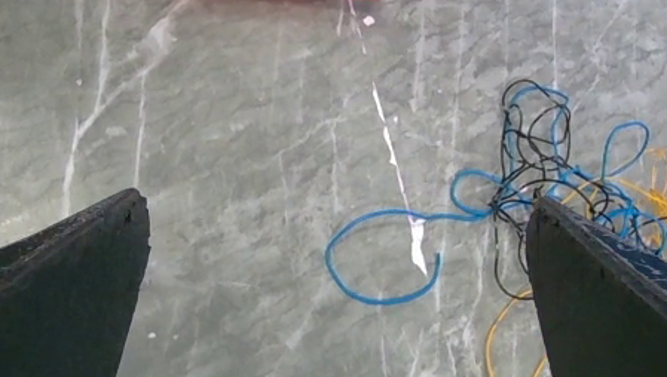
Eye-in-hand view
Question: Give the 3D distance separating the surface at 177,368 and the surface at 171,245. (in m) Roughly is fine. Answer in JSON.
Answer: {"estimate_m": 0.06}

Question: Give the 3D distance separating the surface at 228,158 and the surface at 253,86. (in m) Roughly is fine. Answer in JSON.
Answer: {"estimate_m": 0.04}

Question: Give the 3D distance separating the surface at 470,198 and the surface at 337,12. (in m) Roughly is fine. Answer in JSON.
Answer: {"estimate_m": 0.14}

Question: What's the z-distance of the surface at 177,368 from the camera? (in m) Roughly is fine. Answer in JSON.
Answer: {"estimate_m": 0.31}

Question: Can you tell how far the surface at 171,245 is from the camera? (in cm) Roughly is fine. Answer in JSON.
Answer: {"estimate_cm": 32}

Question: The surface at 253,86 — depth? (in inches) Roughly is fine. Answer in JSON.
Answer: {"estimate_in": 14}

